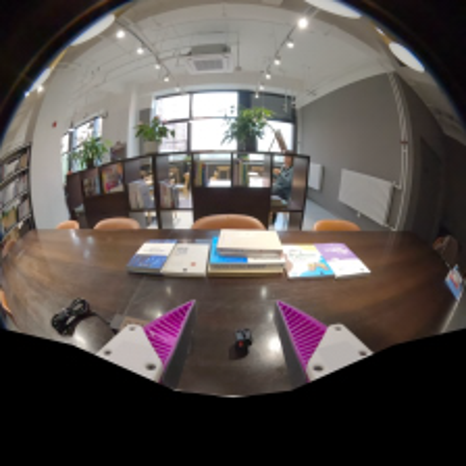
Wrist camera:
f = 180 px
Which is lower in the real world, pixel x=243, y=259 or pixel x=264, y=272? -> Pixel x=264, y=272
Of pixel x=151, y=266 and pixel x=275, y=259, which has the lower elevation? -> Pixel x=151, y=266
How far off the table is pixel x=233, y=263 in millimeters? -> 49 mm
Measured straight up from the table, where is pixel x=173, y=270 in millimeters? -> 19 mm
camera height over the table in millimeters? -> 405 mm
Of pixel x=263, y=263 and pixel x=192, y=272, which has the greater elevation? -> Pixel x=263, y=263
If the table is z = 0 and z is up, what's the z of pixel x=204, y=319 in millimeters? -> 0 mm
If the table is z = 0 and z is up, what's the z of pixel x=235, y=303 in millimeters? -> 0 mm
